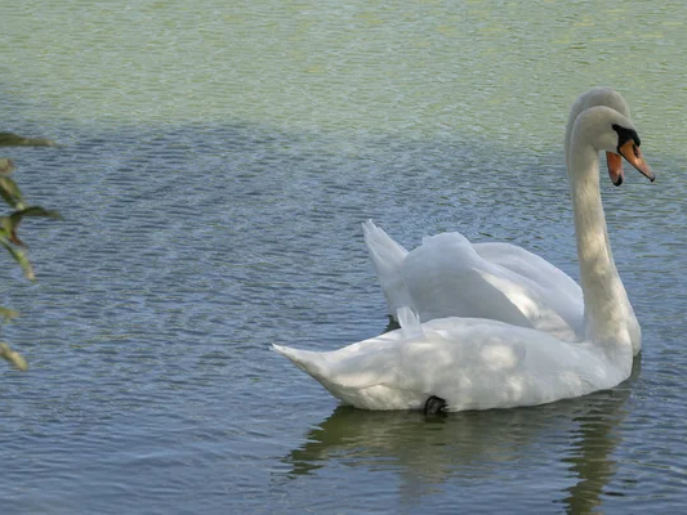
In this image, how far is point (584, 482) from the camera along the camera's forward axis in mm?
10466

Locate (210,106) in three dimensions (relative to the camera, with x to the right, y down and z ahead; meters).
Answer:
(-0.97, -1.11, 21.86)

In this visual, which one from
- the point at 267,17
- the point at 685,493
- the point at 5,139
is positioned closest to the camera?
the point at 5,139

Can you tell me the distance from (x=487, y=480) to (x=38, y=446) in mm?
1656

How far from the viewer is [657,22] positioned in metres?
28.1

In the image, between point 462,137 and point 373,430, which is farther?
point 462,137

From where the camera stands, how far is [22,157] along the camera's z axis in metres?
19.2

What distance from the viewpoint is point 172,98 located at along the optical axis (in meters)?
22.3

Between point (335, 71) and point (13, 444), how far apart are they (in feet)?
44.5

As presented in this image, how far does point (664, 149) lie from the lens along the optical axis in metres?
19.9

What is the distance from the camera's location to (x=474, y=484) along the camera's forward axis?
10272mm

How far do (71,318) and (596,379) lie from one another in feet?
8.88

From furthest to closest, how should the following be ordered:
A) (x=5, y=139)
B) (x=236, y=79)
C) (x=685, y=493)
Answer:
(x=236, y=79)
(x=685, y=493)
(x=5, y=139)

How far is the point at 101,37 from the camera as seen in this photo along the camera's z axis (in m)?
26.6

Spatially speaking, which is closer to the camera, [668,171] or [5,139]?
[5,139]

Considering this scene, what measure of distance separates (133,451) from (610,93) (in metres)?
3.38

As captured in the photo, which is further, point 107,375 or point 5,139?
point 107,375

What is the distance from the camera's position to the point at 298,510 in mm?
9860

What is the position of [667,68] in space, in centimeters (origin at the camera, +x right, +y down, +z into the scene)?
(265, -155, 2452)

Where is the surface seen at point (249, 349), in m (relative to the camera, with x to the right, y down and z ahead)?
(-0.41, 0.40, 12.98)

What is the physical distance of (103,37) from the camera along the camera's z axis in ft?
87.2

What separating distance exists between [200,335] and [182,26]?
14530mm

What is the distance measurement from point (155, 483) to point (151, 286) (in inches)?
174
